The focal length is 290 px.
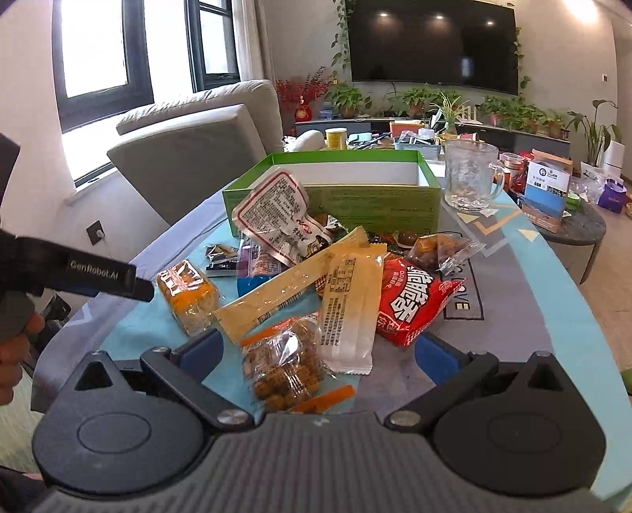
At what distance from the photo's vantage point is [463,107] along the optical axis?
206.5cm

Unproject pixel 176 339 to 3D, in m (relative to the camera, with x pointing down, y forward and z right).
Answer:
(0.069, 0.235, -0.128)

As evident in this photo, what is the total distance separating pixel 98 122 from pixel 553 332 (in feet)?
5.58

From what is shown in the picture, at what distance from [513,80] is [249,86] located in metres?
2.54

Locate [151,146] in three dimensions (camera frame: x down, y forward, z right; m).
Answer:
(-0.350, 0.729, -0.508)

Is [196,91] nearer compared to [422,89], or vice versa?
[196,91]

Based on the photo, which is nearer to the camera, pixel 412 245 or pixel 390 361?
pixel 390 361

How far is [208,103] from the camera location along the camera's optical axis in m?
0.71

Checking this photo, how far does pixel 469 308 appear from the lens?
0.776 ft

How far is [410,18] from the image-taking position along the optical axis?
1.78 m

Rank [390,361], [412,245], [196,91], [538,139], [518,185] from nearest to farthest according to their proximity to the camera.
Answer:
[390,361] < [412,245] < [518,185] < [196,91] < [538,139]

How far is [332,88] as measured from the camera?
2.28 metres

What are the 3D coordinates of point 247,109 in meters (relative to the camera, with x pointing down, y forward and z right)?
(-0.409, 0.687, -0.193)

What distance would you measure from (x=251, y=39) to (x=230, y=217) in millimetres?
2394

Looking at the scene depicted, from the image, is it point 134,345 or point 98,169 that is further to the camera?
point 98,169

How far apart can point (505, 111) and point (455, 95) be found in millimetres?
484

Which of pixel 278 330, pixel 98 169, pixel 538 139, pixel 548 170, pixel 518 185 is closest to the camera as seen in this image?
pixel 278 330

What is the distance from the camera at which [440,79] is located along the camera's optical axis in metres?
2.06

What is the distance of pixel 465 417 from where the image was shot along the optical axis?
0.168 feet

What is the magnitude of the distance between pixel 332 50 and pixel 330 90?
40.9 centimetres

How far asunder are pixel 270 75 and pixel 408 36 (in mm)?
1282

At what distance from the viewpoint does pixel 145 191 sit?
3.021 ft

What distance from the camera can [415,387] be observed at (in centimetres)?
17.8
